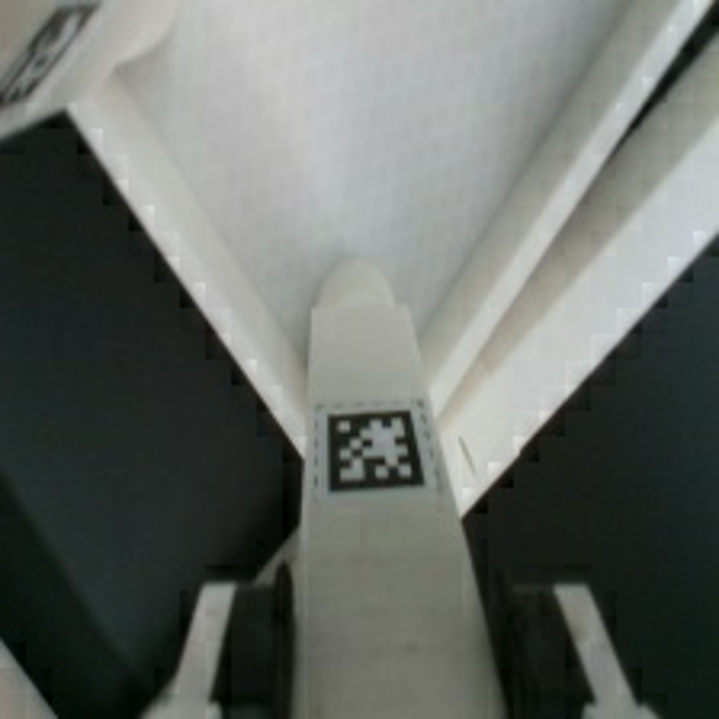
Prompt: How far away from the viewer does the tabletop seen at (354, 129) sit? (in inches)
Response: 7.0 inches.

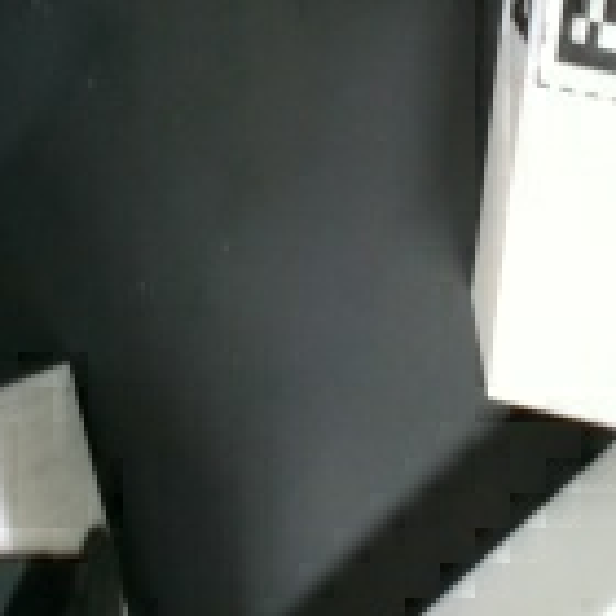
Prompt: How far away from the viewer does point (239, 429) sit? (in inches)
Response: 7.1 inches.

